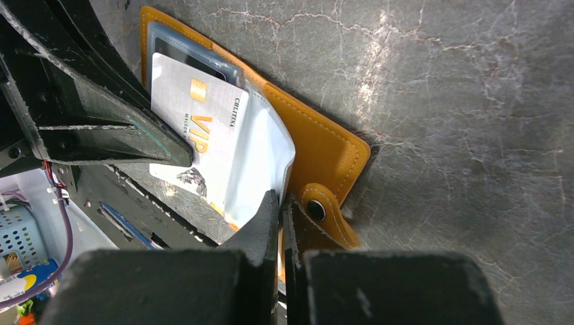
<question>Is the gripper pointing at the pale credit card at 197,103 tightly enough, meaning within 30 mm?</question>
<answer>Nope.</answer>
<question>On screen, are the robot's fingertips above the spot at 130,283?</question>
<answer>Yep.</answer>
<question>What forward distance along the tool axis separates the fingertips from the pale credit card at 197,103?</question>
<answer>4.0 cm.</answer>
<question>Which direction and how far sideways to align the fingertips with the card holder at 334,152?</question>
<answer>2.3 cm right.</answer>
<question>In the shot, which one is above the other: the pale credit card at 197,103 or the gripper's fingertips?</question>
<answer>The pale credit card at 197,103.</answer>
